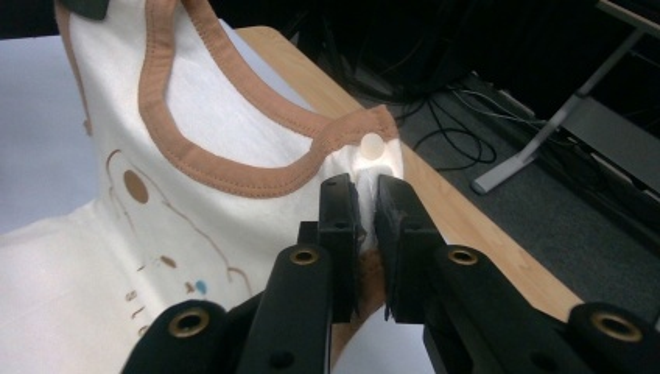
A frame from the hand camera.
Q1. For this image, determine the depth of pixel <584, 148>.
(1) 1.0 m
(2) 1.8 m
A1. 2

Q2. How far is pixel <22, 225> from the small pale snap stud at <372, 145>?
(1) 0.3 m
(2) 0.1 m
(3) 0.2 m
(4) 0.6 m
A2. 1

Q3. Okay, how far behind pixel <453, 256> does pixel <654, 218> sit?
(1) 1.5 m
(2) 1.0 m
A3. 1

